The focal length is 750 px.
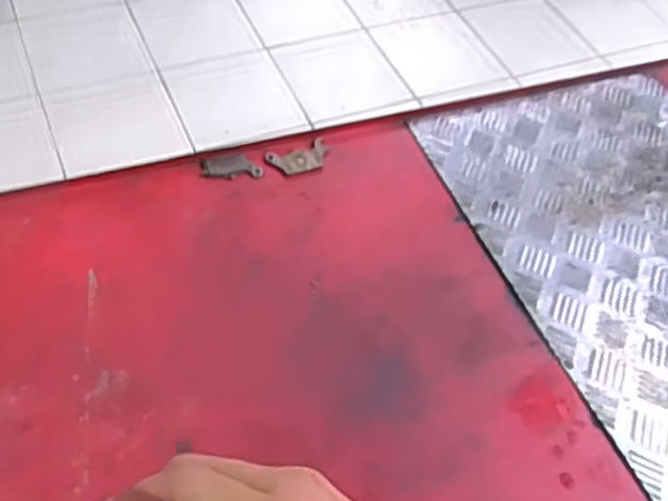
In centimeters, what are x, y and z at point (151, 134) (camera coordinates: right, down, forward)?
(-28.3, -17.9, 113.2)

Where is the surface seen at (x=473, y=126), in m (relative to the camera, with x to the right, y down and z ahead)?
(0.181, -0.163, 0.991)

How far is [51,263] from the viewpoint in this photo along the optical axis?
779 millimetres

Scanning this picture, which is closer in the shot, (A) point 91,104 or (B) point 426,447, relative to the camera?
(B) point 426,447

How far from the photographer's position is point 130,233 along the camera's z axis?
0.82m

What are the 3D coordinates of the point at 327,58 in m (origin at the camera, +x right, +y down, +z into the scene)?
(-0.012, -0.332, 1.282)

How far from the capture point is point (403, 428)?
725 millimetres

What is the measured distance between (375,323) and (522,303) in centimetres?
17.2

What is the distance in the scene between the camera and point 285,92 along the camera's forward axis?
1.22 m

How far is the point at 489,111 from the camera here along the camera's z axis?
1.02 metres

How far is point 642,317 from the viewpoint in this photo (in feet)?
2.80

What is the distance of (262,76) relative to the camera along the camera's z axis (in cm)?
123.5

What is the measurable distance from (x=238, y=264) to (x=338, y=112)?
0.47 meters

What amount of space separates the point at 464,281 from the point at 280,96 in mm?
526

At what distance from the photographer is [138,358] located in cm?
73.9

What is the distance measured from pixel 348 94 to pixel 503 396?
63.1 cm

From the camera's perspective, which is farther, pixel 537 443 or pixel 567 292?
pixel 567 292

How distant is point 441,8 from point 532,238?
67.3 centimetres

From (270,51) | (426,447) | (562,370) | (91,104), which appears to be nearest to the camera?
(426,447)

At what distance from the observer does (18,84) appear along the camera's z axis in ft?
3.80

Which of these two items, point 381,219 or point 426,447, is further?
point 381,219

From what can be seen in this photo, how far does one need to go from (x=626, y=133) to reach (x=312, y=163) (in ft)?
1.40

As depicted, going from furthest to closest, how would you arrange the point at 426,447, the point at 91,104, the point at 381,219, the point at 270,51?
the point at 270,51
the point at 91,104
the point at 381,219
the point at 426,447
